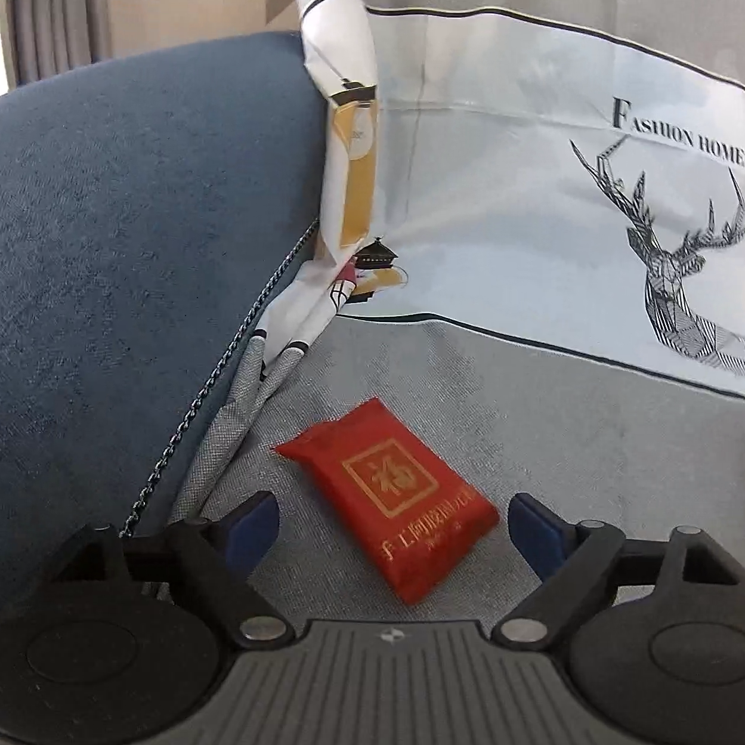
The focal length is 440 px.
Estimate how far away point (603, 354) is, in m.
0.246
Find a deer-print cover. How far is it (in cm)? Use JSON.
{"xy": [528, 233], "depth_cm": 30.7}
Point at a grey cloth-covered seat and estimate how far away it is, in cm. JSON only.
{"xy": [617, 424], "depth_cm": 20.8}
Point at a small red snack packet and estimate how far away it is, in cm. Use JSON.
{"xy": [388, 498], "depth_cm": 15.3}
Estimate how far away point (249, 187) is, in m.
0.176
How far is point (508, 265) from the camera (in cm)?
30.2
